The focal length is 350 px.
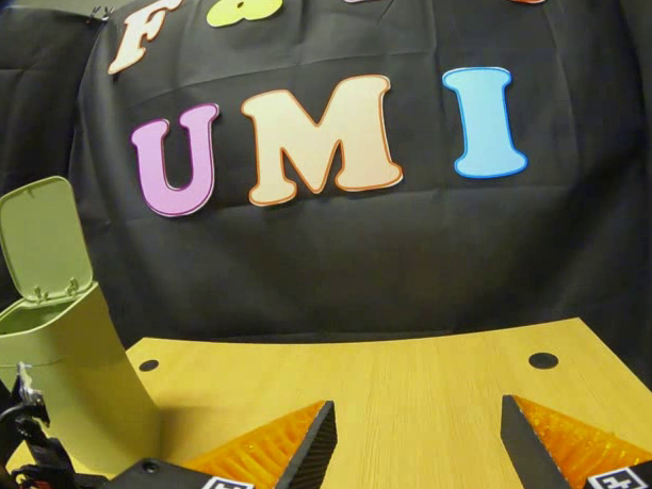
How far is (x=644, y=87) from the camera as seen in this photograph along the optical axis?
517 mm

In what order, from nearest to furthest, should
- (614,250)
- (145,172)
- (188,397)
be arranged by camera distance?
(188,397), (614,250), (145,172)

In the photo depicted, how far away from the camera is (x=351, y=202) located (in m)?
0.72

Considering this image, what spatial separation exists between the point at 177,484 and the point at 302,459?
4.4cm

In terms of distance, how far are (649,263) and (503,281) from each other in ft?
1.35

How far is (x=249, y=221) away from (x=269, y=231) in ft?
0.18

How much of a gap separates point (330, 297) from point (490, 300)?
14.03 inches

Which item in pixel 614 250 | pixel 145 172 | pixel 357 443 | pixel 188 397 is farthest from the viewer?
pixel 145 172

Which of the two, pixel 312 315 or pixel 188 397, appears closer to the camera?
pixel 188 397

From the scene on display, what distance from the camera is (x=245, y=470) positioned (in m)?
0.09

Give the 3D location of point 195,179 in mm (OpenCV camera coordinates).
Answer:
(-324, -182, 806)

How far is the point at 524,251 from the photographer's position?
65.2 centimetres

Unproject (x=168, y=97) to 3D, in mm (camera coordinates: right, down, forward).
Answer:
(-451, -454, 813)

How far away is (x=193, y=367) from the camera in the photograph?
61.7 cm

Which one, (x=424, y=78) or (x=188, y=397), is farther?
(x=424, y=78)

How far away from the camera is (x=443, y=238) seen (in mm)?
687

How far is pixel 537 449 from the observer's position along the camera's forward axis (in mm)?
82

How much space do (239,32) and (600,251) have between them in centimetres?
110.7

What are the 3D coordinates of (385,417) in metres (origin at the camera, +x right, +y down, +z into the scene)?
(0.066, 0.246, 0.390)

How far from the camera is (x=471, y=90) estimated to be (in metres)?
0.63

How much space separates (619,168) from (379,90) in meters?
0.58

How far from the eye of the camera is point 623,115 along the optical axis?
1.802 feet
